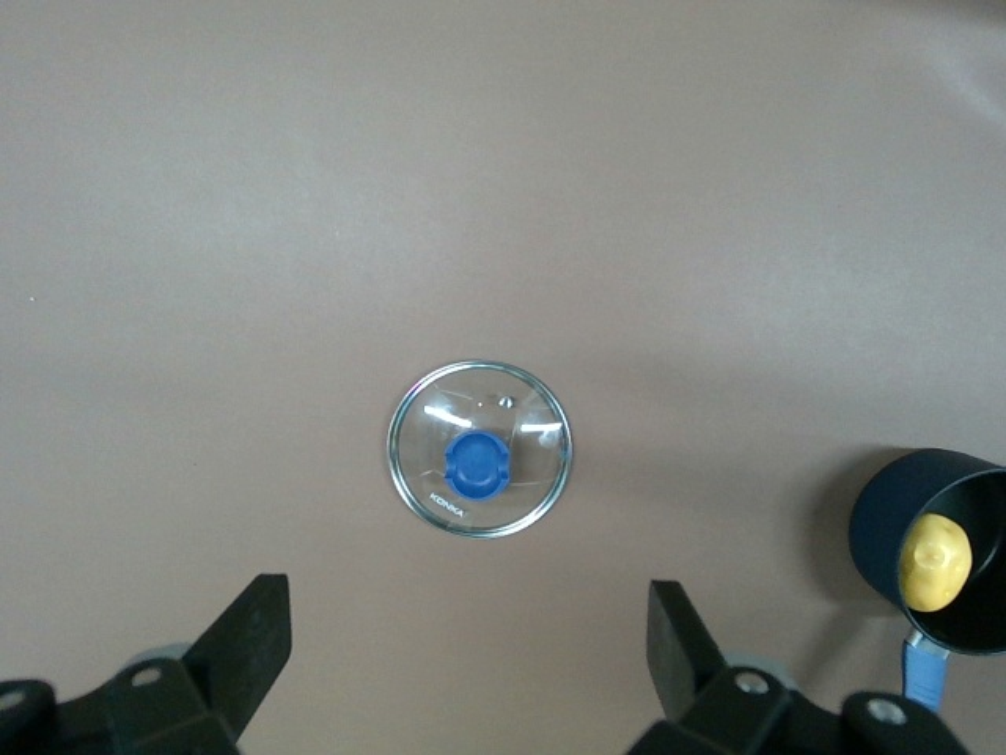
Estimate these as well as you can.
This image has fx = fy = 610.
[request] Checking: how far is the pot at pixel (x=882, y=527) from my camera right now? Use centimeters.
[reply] Approx. 54.3 centimeters
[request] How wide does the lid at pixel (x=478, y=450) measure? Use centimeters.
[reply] Approx. 17.4 centimeters
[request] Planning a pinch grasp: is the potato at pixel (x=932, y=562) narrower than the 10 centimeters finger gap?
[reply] Yes
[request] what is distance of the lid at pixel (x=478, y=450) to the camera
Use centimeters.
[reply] Approx. 51.6 centimeters
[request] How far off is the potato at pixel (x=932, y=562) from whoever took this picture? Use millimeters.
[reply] Approx. 526 millimeters
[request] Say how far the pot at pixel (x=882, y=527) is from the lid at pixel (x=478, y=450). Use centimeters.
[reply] Approx. 37.0 centimeters
